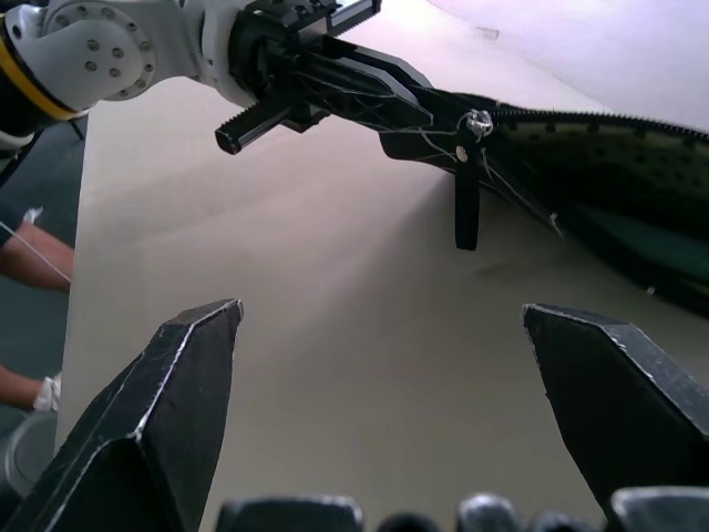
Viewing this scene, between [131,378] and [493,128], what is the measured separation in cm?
16.7

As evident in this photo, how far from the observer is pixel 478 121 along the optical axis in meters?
0.180

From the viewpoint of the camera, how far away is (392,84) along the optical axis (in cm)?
19.5

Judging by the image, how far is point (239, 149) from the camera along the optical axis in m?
0.205

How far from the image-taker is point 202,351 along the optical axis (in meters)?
0.077

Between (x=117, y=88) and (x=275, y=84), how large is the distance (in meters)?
0.103

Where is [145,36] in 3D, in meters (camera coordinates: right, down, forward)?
(-0.111, -0.126, 0.237)

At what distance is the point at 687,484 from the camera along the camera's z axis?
0.059 metres

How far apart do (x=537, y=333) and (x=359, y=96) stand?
0.481 feet

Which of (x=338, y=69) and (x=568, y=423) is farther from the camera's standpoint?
(x=338, y=69)

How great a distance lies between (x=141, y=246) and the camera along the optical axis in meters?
0.313

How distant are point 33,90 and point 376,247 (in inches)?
8.19

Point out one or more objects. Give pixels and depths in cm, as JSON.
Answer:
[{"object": "zipper strap", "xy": [465, 210], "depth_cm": 22.0}]

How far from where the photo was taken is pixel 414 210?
27.2cm

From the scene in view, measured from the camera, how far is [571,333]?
0.083 meters

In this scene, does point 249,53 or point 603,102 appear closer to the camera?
point 249,53

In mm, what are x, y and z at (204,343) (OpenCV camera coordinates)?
(-26, 14, 79)

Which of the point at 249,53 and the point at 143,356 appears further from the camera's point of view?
the point at 249,53
